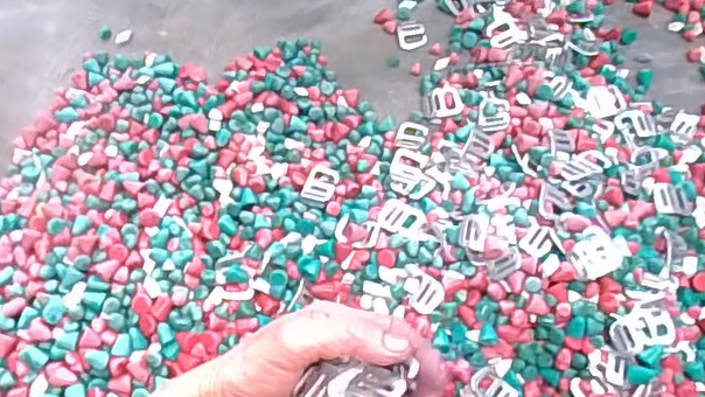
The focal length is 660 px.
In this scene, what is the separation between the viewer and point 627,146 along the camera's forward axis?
0.544 m

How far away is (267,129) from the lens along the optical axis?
56.4 centimetres

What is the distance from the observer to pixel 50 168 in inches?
21.59

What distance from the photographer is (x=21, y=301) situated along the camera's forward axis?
18.88 inches

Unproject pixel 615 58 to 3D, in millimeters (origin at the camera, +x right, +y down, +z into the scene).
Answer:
(241, -128, 603)

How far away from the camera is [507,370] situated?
1.525 feet

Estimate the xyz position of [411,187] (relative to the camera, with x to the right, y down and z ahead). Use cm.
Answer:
(4.8, -0.9, 53.8)

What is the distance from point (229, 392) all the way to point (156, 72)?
37.1 cm

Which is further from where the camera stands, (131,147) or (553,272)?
(131,147)

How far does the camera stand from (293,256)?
0.501 metres

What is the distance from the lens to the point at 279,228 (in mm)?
509

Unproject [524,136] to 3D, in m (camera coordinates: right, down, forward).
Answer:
(0.137, -0.050, 0.525)

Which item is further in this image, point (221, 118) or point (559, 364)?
point (221, 118)

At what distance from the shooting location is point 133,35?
62.7 centimetres

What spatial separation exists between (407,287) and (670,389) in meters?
0.194

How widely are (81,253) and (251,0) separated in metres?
0.291

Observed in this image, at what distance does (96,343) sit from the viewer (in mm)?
462

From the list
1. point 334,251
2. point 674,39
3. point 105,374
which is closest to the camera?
point 105,374

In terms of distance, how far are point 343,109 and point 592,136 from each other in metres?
0.210

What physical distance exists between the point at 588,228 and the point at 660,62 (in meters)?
0.226

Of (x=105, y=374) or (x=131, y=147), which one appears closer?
(x=105, y=374)

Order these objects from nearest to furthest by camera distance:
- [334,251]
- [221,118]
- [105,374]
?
[105,374], [334,251], [221,118]

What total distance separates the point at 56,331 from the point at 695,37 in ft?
1.971
